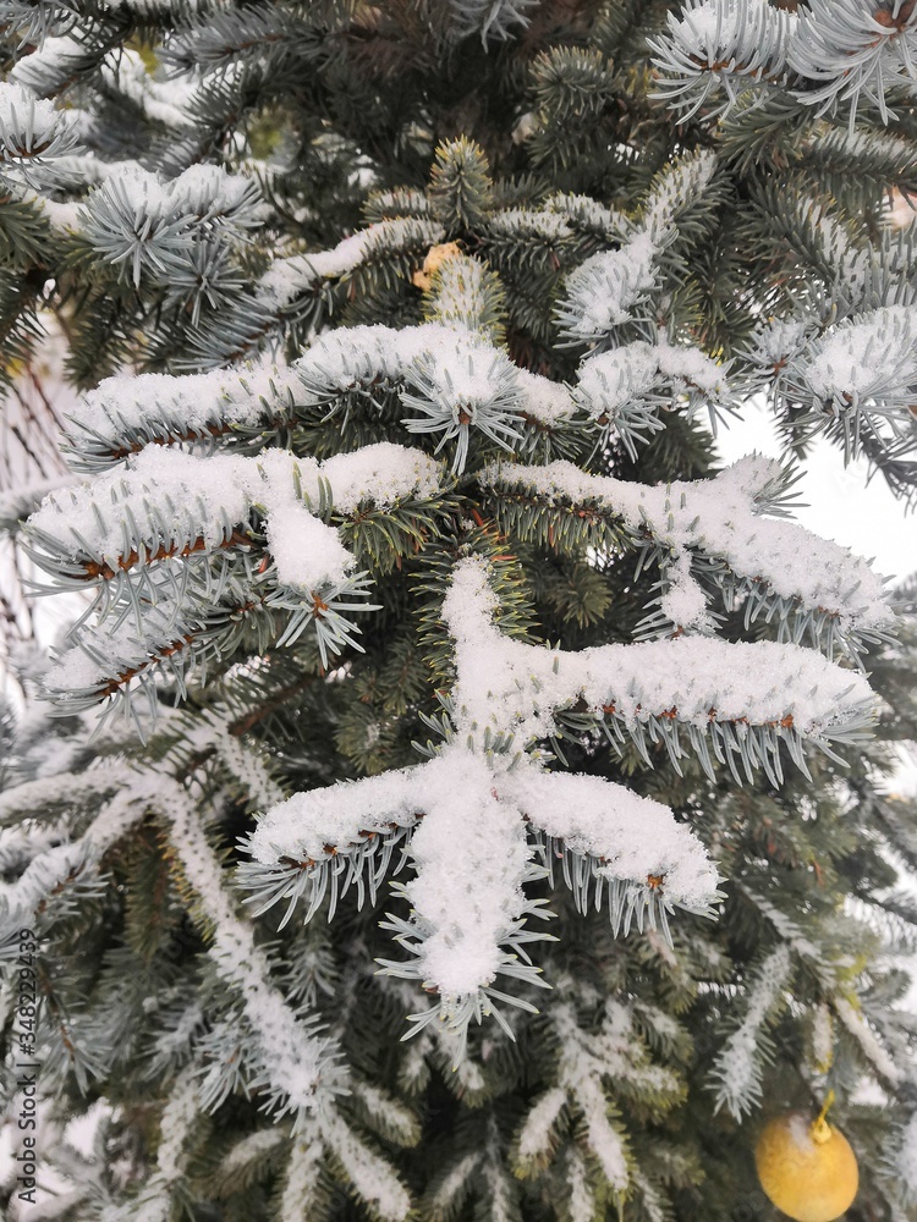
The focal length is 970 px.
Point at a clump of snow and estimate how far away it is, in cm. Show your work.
Position in the image: (484, 846)
Edges: (253, 838), (704, 853)
Size in pixels = sqrt((704 - 253)**2 + (853 - 838)**2) = 451 px
Actual size ~ 19.8 cm
Depth = focal length * actual size / size in pixels = 970 * 19.8 / 451 = 42.6 cm
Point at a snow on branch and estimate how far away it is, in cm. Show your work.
Position in the image: (329, 383)
Edges: (72, 416), (564, 386)
Size in pixels = sqrt((564 - 72)**2 + (416 - 386)**2) = 493 px
Actual size ~ 25.4 cm
Depth = focal length * actual size / size in pixels = 970 * 25.4 / 493 = 50.0 cm
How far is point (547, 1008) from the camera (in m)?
0.74
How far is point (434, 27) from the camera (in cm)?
69.4
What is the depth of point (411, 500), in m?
0.50
